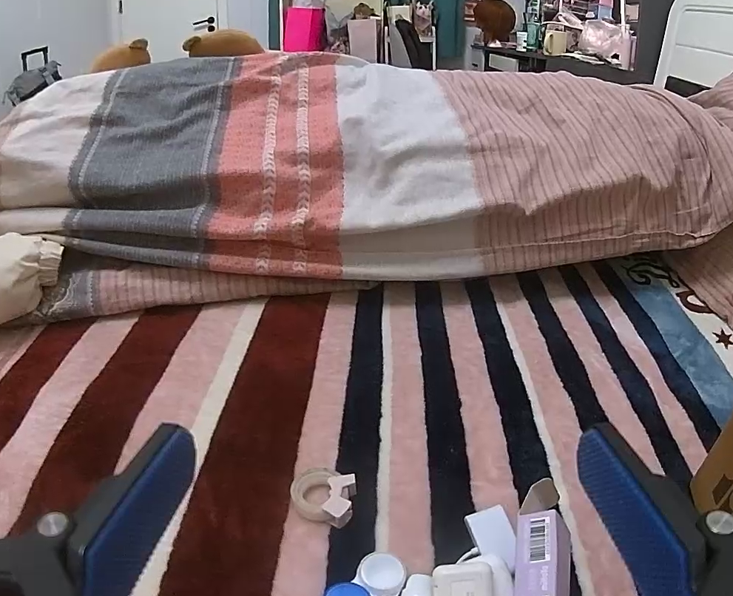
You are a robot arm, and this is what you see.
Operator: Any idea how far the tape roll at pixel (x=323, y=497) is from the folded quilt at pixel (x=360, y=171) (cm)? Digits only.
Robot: 36.6
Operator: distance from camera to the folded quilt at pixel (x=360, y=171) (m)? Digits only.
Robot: 0.522
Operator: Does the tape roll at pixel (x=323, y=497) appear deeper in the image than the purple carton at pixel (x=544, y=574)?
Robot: Yes
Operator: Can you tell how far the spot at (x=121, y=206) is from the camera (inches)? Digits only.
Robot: 19.0
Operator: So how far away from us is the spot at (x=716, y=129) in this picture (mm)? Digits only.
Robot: 441
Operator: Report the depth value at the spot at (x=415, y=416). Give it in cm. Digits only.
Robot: 37.5
